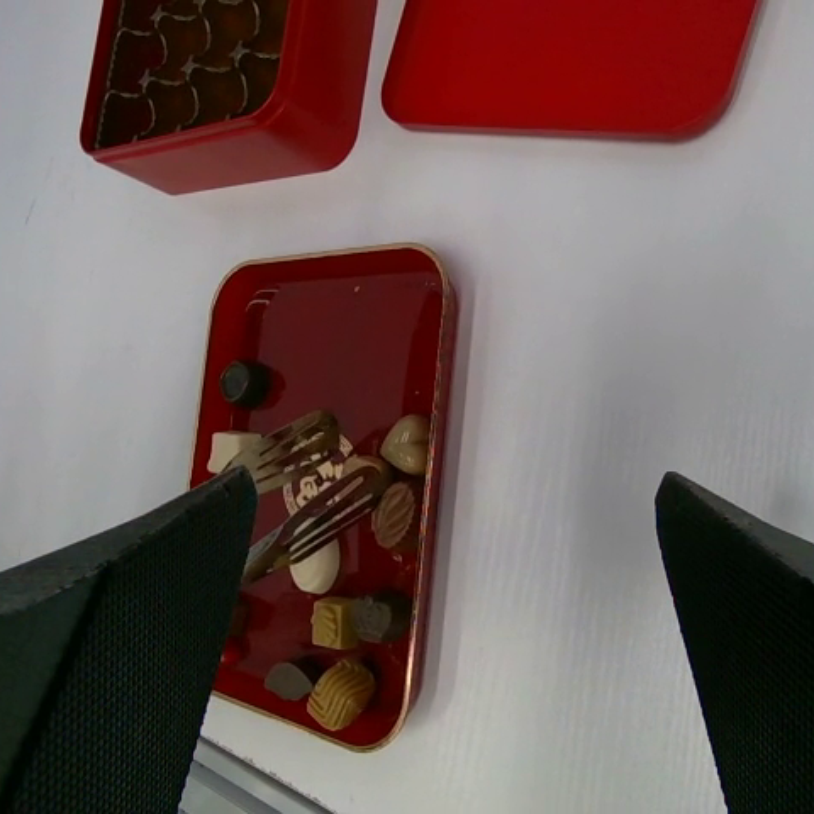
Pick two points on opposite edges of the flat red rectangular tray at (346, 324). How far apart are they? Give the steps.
Actual size ≈ 24.0 cm
Edges: (292, 725), (338, 254)
Size in pixels = sqrt((338 - 292)^2 + (725 - 254)^2) = 473 px
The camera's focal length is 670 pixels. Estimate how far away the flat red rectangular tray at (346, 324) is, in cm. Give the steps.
Depth = focal length * actual size / size in pixels = 670 * 24.0 / 473 = 34.0 cm
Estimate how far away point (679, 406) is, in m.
0.267
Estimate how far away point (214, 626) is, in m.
0.126
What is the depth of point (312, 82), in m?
0.341
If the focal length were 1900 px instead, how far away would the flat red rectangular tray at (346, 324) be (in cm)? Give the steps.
Depth = focal length * actual size / size in pixels = 1900 * 24.0 / 473 = 96.4 cm
